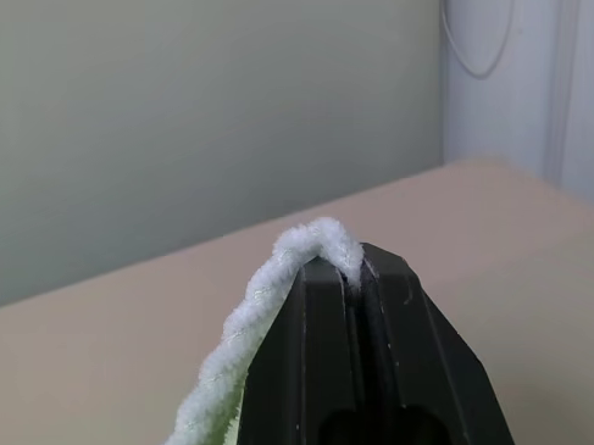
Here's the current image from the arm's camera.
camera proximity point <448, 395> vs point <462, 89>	Point <448, 395>.
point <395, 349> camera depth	6.4cm.
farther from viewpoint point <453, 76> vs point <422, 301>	Point <453, 76>.
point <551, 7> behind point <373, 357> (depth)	52.8cm.
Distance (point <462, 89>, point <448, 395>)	78.6cm.
